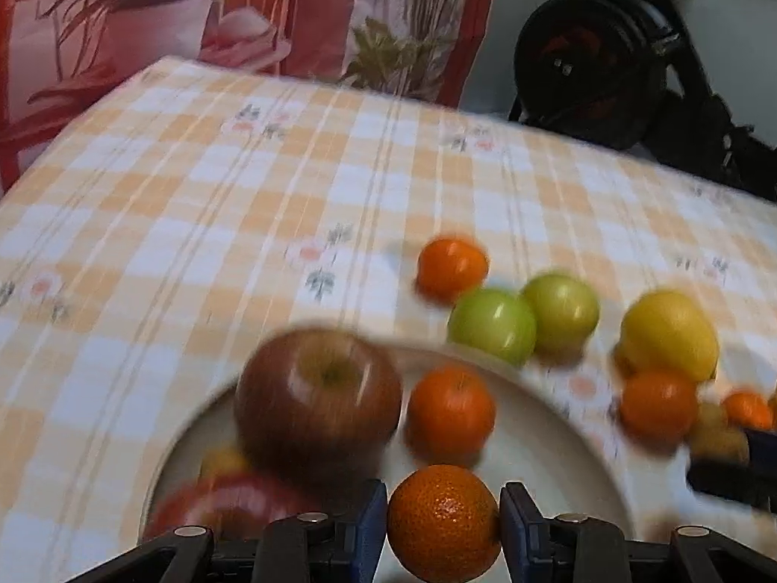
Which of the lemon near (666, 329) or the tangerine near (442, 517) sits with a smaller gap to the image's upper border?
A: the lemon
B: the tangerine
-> A: the lemon
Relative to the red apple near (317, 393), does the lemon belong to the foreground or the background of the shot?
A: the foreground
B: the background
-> B: the background
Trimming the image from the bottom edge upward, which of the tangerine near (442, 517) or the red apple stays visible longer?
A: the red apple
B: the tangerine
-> A: the red apple
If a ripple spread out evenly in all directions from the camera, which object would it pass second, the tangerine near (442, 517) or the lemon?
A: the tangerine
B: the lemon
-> B: the lemon
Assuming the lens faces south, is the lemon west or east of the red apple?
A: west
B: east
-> A: west
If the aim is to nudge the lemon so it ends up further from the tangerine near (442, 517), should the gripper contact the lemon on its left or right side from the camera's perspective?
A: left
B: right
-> A: left
